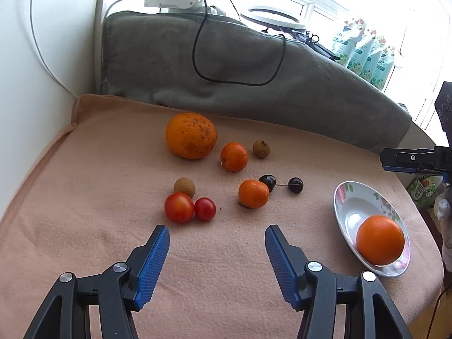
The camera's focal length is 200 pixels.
**I want the one farther from the camera, the peach-coloured blanket at [93, 253] or the small mandarin.**
the small mandarin

**I'm about to grab the small mandarin. How wide is it, in cm?**
3.9 cm

**What's the range from the camera to the brown longan, in cm?**
30.6 cm

**I'd like the distance from the camera to the grey blanket at [221, 71]. Use cm.**
30.9 cm

